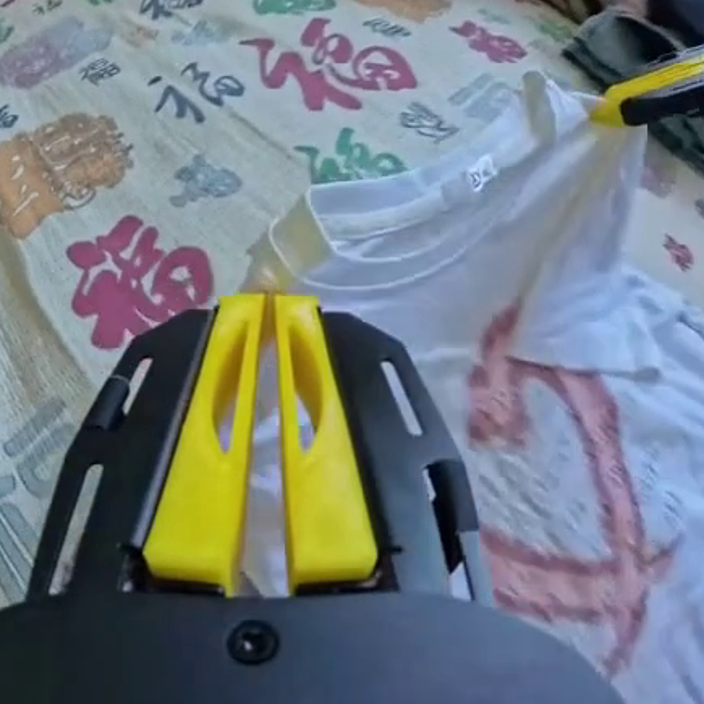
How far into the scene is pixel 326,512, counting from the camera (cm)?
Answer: That's 7.2cm.
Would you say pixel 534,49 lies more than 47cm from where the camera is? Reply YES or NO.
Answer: YES.
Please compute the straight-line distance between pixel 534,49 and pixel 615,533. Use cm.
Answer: Best guess: 77.7cm.
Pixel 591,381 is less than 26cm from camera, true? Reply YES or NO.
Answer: NO.
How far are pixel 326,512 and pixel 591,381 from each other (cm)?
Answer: About 41.9cm apart.
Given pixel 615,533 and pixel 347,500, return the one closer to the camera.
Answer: Pixel 347,500 is closest.
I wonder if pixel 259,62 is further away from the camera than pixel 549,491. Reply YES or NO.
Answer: YES.
